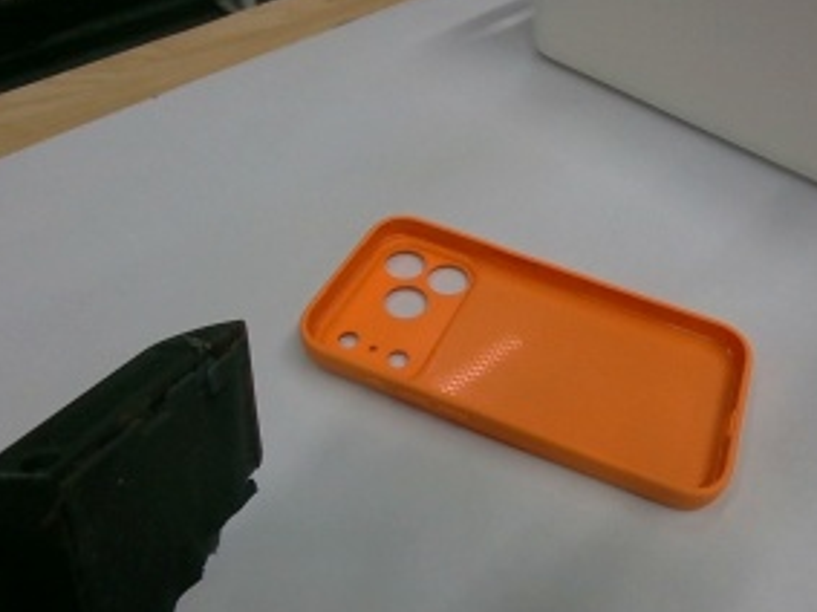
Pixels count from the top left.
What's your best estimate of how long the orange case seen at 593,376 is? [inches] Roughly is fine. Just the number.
6
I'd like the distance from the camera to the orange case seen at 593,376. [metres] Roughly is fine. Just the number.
0.23
